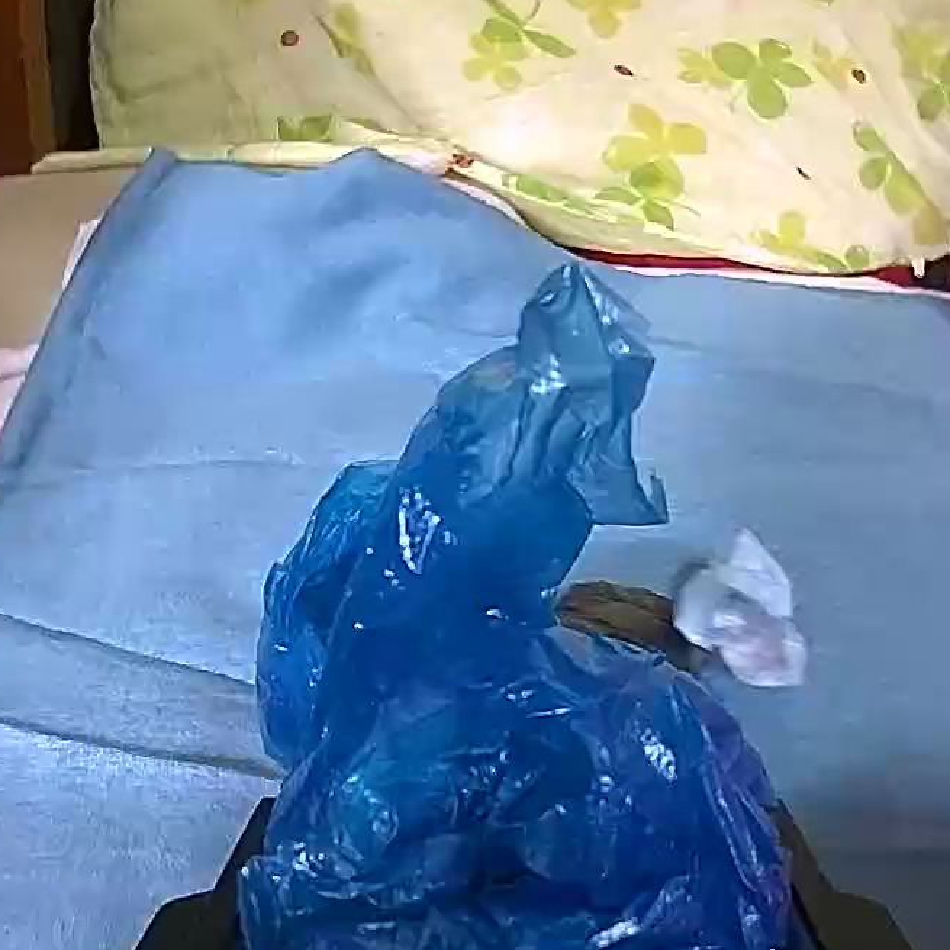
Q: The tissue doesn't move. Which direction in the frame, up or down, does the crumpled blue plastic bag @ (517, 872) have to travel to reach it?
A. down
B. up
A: B
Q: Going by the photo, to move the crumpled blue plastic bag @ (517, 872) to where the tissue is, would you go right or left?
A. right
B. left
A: A
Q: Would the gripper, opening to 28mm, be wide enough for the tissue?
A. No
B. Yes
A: A
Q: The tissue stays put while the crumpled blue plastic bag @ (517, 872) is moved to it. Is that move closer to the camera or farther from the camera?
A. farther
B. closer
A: A
